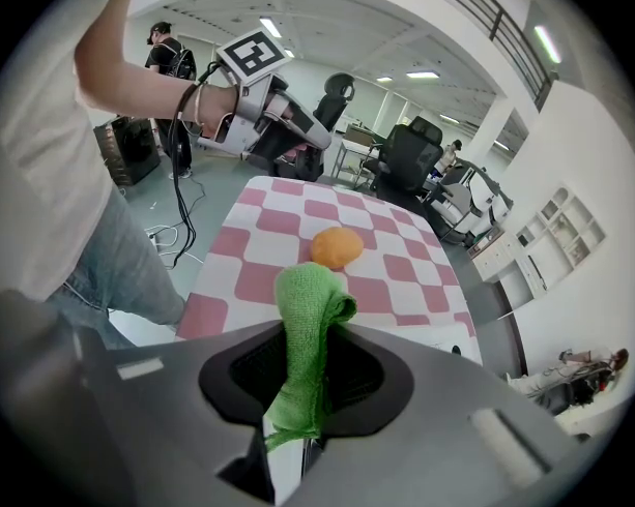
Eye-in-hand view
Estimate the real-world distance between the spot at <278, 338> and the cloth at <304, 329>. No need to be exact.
About 16 mm
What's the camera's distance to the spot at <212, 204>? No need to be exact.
About 1298 mm
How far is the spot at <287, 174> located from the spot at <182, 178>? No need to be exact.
About 1465 mm
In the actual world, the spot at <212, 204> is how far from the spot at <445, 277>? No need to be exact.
About 1743 mm
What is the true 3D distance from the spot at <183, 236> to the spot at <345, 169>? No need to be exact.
About 2251 mm
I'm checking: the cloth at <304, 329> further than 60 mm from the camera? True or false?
True
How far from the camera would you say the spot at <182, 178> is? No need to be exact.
About 1410 mm
